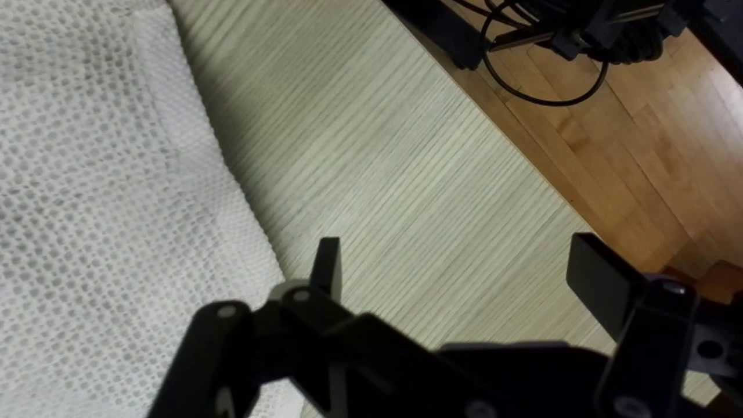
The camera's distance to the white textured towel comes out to 20.2 centimeters.
